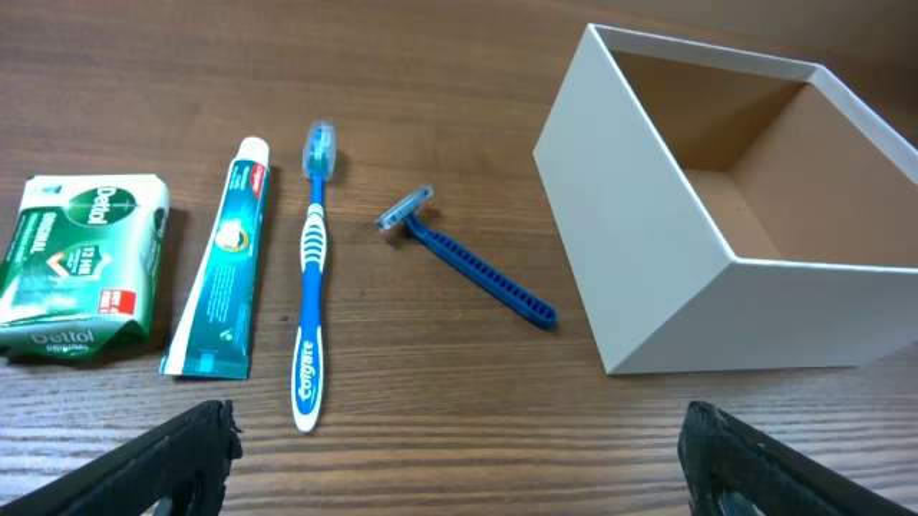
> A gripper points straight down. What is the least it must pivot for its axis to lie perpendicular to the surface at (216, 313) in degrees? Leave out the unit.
9
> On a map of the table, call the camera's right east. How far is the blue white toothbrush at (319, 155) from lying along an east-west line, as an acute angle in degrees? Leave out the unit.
81
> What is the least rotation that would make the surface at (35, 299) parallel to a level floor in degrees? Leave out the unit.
5
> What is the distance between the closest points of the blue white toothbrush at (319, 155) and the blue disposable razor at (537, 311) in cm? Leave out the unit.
3
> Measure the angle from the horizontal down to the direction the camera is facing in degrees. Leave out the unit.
50
